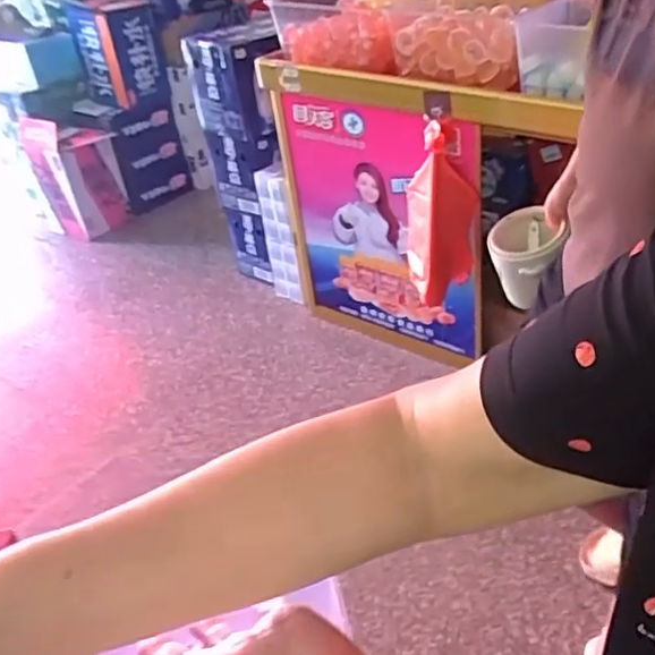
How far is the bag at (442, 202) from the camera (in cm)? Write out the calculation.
Opposite edges: (438, 119), (441, 307)
Actual size ≈ 42.0 cm
Size in pixels = √((441 - 438)² + (307 - 119)²) = 188 px
Focal length ≈ 670 px
Distance = focal length × actual size / size in pixels = 670 × 42.0 / 188 = 149.7 cm
